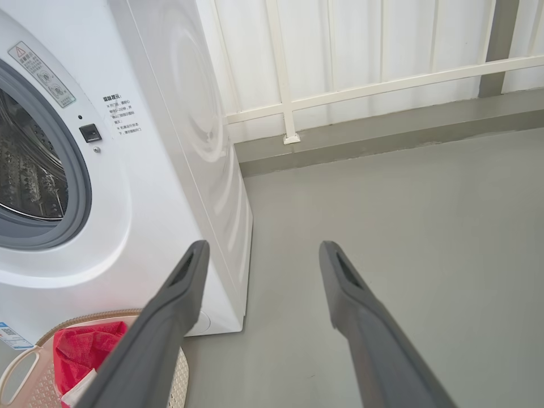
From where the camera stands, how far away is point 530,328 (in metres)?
0.497

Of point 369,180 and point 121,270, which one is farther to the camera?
point 369,180

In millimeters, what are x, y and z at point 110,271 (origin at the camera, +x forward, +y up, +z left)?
(471, -119, 284)

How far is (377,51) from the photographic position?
1085mm

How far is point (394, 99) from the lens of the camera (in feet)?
4.042

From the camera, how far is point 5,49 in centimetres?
29.1

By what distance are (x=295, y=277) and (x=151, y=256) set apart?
370mm

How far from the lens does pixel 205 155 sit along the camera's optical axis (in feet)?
1.657

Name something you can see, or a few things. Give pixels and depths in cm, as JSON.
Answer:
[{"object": "railing", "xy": [374, 85], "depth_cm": 113.1}]

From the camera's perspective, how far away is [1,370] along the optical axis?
2.013 ft

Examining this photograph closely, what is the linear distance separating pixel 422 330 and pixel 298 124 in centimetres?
97.2

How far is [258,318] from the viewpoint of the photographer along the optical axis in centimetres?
62.1

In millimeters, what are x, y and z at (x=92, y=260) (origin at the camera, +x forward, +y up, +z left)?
(478, -103, 325)

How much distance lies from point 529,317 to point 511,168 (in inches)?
21.85

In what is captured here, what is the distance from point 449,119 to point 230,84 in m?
0.867

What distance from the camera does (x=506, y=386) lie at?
0.435 m

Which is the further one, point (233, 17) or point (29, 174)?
point (233, 17)

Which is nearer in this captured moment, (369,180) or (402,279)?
(402,279)
